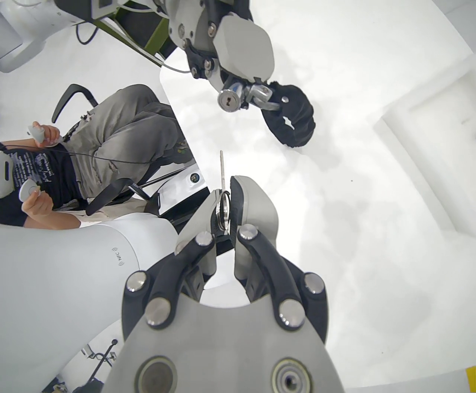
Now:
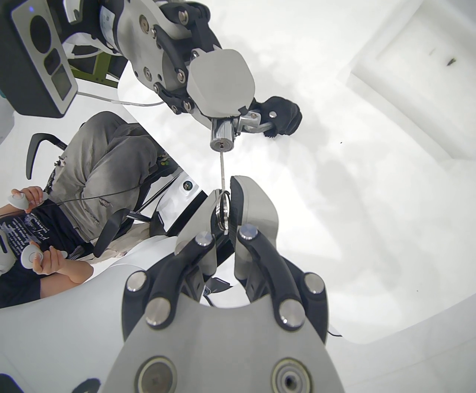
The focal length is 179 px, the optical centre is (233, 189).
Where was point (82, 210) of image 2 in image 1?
[90, 167]
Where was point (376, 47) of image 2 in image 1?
[411, 100]
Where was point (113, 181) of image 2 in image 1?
[128, 150]
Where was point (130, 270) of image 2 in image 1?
[112, 234]
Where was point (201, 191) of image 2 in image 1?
[206, 187]
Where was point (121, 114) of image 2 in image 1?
[156, 92]
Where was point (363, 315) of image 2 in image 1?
hidden
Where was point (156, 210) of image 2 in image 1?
[157, 191]
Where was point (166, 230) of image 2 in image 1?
[160, 212]
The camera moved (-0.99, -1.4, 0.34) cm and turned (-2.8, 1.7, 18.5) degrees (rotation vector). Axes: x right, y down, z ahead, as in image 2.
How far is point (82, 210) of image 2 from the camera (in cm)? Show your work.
Match in image 1: (90, 167)
Lens distortion: too large to triangulate
Depth ≈ 70.3 cm
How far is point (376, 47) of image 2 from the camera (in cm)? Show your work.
Match in image 1: (411, 100)
Lens distortion: too large to triangulate
Depth ≈ 26.5 cm
